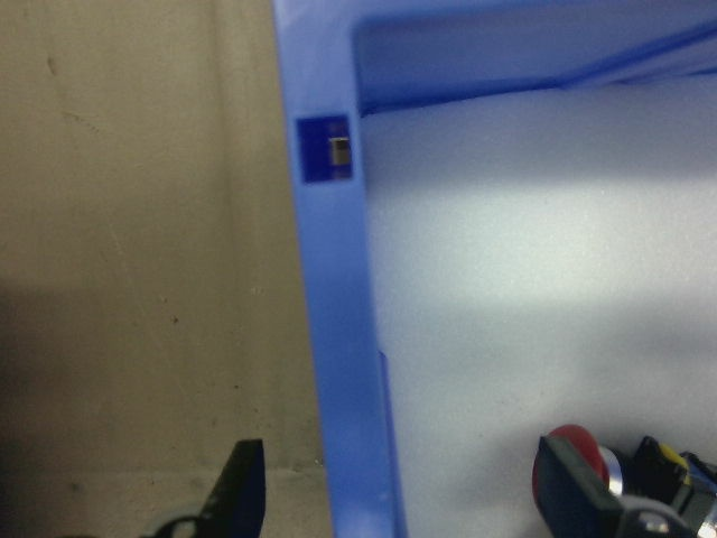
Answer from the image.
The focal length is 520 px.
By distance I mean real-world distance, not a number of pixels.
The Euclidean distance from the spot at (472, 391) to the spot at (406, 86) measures 0.132 m.
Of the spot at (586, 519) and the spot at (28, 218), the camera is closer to the spot at (586, 519).
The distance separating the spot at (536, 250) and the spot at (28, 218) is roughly 0.210 m.
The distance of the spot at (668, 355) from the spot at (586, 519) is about 0.132 m.
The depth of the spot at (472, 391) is 0.223 m.
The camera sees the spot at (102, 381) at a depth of 0.231 m.
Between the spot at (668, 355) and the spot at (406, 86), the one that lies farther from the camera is the spot at (668, 355).
